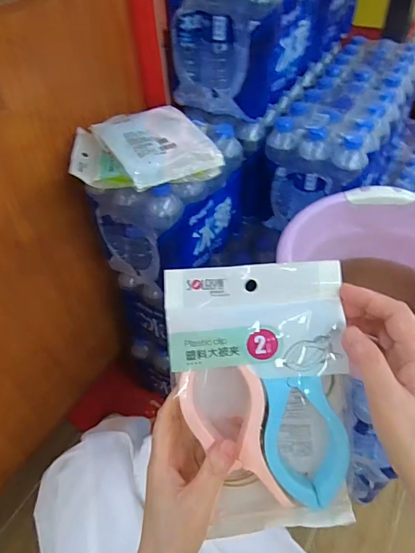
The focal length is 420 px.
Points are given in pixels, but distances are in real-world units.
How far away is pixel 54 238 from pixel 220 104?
1.244 feet

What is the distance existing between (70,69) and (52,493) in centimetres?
61.1

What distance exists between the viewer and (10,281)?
2.277 feet

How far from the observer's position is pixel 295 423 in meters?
0.345

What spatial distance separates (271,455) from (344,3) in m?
0.911

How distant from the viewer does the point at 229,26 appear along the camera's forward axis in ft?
2.077

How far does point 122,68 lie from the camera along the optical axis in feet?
2.346

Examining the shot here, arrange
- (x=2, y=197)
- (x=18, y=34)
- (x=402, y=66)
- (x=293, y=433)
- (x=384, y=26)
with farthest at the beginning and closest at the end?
(x=384, y=26) → (x=402, y=66) → (x=2, y=197) → (x=18, y=34) → (x=293, y=433)

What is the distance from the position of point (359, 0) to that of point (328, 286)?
3.128 feet

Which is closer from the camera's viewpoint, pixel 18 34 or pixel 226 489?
pixel 226 489

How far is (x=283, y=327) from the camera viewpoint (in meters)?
0.315

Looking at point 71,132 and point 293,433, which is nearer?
point 293,433

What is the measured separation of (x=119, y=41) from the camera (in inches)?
27.22

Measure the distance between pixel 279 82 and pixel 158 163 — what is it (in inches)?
12.30

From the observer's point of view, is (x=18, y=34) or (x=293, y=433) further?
(x=18, y=34)

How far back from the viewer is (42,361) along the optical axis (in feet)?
2.722

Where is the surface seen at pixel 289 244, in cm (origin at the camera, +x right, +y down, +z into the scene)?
(12.8, -5.0, 64.8)

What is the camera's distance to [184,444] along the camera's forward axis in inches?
13.45

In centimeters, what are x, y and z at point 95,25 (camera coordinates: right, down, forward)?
(-16.9, -37.9, 62.8)

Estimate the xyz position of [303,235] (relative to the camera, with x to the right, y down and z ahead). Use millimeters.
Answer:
(153, -65, 663)

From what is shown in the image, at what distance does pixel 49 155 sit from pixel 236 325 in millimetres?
492

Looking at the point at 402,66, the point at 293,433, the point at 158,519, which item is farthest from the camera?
the point at 402,66

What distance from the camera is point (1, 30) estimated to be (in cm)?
51.2
